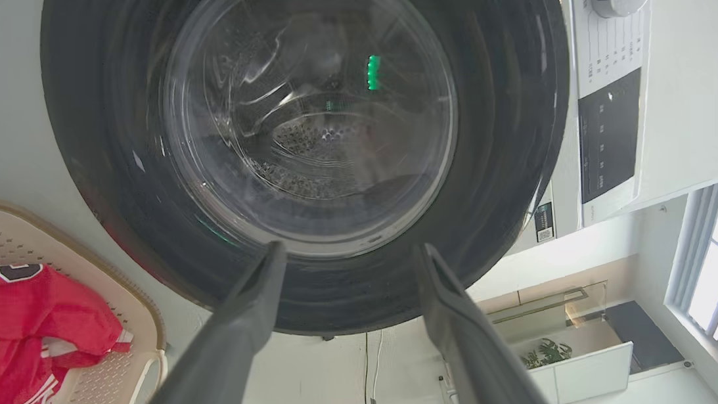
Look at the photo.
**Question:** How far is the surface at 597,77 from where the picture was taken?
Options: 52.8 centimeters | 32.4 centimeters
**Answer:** 32.4 centimeters

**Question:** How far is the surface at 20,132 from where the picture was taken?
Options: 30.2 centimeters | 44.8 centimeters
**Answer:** 30.2 centimeters

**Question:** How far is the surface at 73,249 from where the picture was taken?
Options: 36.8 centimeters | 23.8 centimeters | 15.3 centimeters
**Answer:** 36.8 centimeters

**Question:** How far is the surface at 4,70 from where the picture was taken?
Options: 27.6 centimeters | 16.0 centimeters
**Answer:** 27.6 centimeters

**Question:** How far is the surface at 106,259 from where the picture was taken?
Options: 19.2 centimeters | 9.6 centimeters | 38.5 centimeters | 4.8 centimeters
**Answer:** 38.5 centimeters

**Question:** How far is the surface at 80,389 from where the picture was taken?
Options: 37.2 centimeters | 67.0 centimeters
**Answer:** 37.2 centimeters

